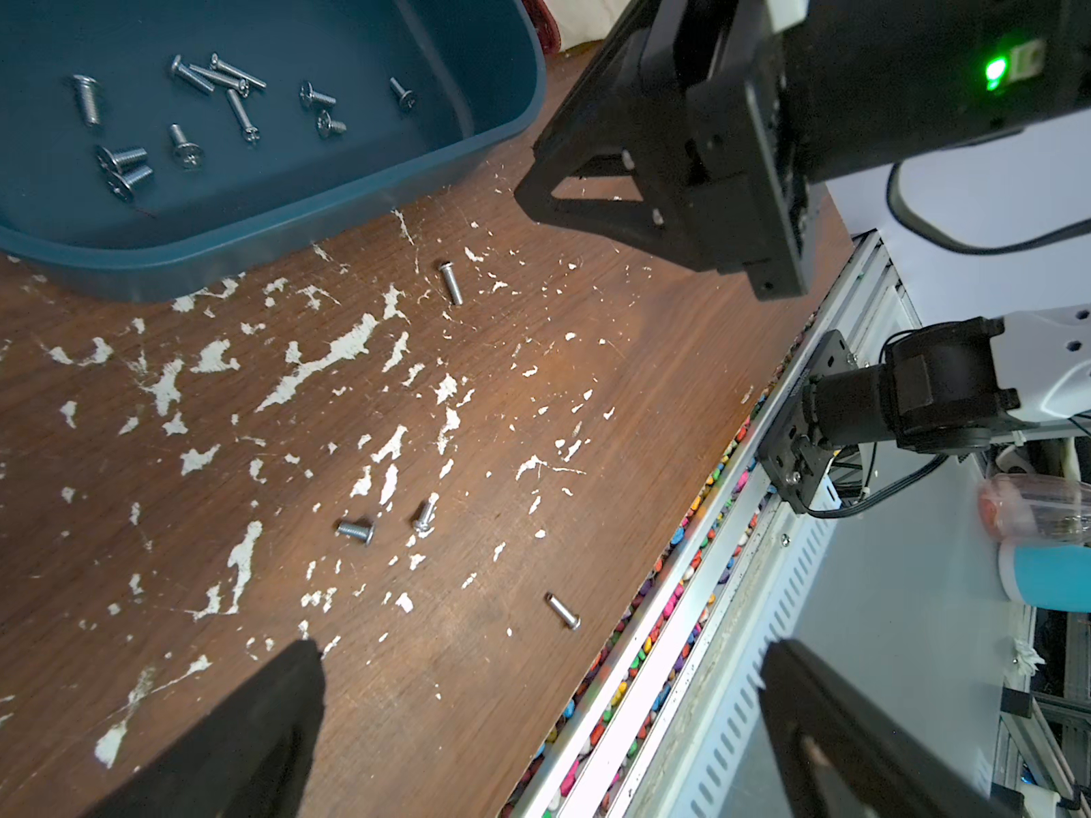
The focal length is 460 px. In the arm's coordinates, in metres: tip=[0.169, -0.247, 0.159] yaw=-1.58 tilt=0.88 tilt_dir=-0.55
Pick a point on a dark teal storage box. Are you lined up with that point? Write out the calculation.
Dark teal storage box: pixel (24, 41)
Spot straight below the gripper: (373, 587)
Gap right in the image ≈ -0.151 m
Gap up in the image ≈ 0.198 m
Image right, in the arm's axes = (cos(yaw), sin(yaw)) = (cos(-1.58), sin(-1.58)) = (-0.009, -1.000)
Image up, in the arm's axes = (-sin(yaw), cos(yaw)) = (1.000, -0.009)
Move = gap right * image right + gap up * image up = -0.151 * (-0.009, -1.000) + 0.198 * (1.000, -0.009) = (0.199, 0.149) m
New position = tip + move = (0.169, -0.247) + (0.199, 0.149) = (0.368, -0.098) m
Length of the move = sqrt(0.199^2 + 0.149^2) = 0.249 m
Lined up (within 0.02 m)? 0.249 >= 0.02, so no
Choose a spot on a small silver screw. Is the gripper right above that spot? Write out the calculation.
Small silver screw: pixel (570, 617)
Spot straight below the gripper: (373, 587)
Gap right in the image ≈ 0.111 m
Gap up in the image ≈ -0.021 m
Image right, in the arm's axes = (cos(yaw), sin(yaw)) = (cos(-1.58), sin(-1.58)) = (-0.009, -1.000)
Image up, in the arm's axes = (-sin(yaw), cos(yaw)) = (1.000, -0.009)
Move = gap right * image right + gap up * image up = 0.111 * (-0.009, -1.000) + (-0.021) * (1.000, -0.009) = (-0.022, -0.111) m
New position = tip + move = (0.169, -0.247) + (-0.022, -0.111) = (0.147, -0.358) m
Length of the move = sqrt((-0.022)^2 + (-0.111)^2) = 0.113 m
Lined up (within 0.02 m)? 0.113 >= 0.02, so no
